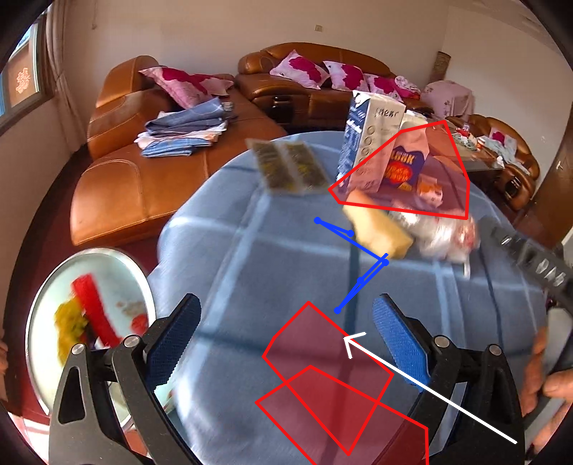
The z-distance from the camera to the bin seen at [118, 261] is 18.8 cm.
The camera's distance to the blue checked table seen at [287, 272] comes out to 18.8 cm.
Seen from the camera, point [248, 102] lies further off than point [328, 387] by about 112.8 cm.
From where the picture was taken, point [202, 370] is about 12.1 cm away.
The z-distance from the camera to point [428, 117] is 144.0 cm.
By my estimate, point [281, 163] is 28.6 cm from the camera.
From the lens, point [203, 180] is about 69.6 cm away.
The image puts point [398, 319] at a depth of 8.2 cm.
